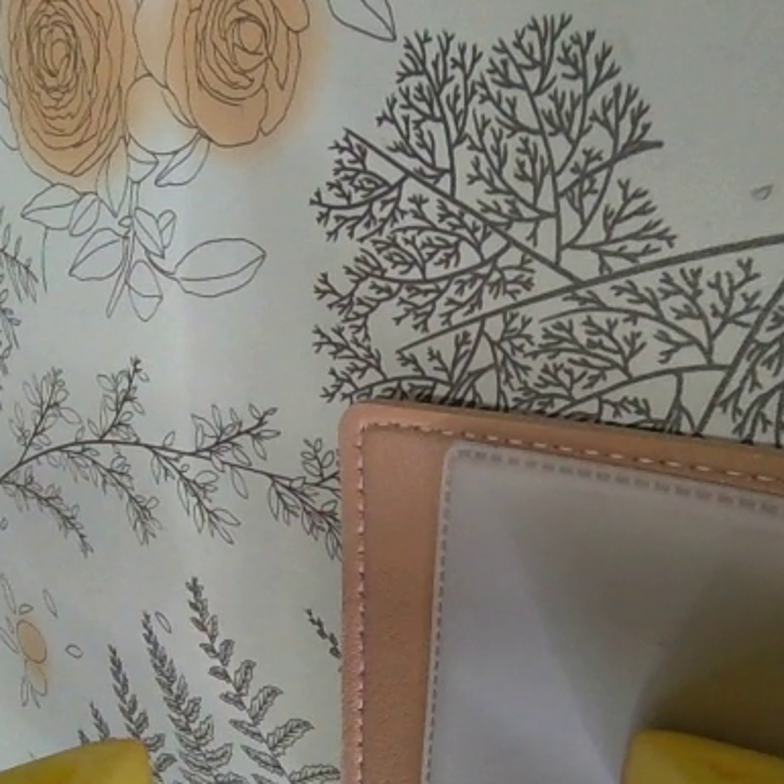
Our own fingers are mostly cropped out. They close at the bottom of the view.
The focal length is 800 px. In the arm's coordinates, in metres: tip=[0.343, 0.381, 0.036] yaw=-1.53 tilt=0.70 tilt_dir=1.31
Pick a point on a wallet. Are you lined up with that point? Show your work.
Wallet: pixel (565, 585)
Spot straight below the gripper: (476, 709)
Gap right in the image ≈ 0.013 m
Gap up in the image ≈ 0.020 m
Image right, in the arm's axes = (cos(yaw), sin(yaw)) = (cos(-1.53), sin(-1.53)) = (0.041, -0.999)
Image up, in the arm's axes = (-sin(yaw), cos(yaw)) = (0.999, 0.041)
Move = gap right × image right + gap up × image up = 0.013 × (0.041, -0.999) + 0.020 × (0.999, 0.041) = (0.021, -0.012) m
Target = tip + move = (0.343, 0.381) + (0.021, -0.012) = (0.364, 0.369) m
Length of the move = √(0.021² + (-0.012)²) = 0.024 m
Lined up (within 0.02 m)? 0.024 ≥ 0.02, so no
